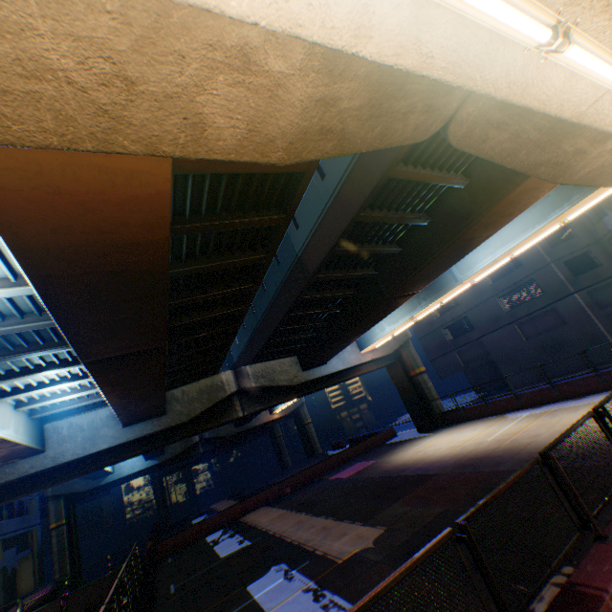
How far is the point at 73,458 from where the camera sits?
15.1 metres

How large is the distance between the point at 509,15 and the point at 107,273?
6.15 m

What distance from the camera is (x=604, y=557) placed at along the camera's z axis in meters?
4.21

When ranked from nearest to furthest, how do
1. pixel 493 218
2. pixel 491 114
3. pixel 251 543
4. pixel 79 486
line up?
1. pixel 491 114
2. pixel 493 218
3. pixel 251 543
4. pixel 79 486

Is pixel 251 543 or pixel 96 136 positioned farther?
pixel 251 543

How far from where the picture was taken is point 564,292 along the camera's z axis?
25344 millimetres

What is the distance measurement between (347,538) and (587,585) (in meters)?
8.80

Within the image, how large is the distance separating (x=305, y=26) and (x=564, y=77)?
10.1 ft

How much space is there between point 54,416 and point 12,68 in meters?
18.7

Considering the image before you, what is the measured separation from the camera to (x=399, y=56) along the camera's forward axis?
7.64ft

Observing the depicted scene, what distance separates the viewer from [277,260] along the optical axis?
1446cm

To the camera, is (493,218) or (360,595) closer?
(360,595)

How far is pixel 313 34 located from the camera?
1981 mm

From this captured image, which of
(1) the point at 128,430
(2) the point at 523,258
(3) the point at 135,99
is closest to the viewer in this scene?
(3) the point at 135,99

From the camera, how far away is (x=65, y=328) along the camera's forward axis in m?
6.45

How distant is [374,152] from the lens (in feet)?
27.5

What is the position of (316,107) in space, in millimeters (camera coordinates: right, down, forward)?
(105, -2069, 3191)

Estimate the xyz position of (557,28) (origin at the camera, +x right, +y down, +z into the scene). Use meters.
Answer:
(2.09, -2.30, 2.53)

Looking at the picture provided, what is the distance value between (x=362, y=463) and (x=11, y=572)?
109 ft

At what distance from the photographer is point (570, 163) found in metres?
6.60

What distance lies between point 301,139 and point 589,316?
3072cm

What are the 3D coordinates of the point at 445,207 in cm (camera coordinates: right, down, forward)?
(480, -341, 1055)
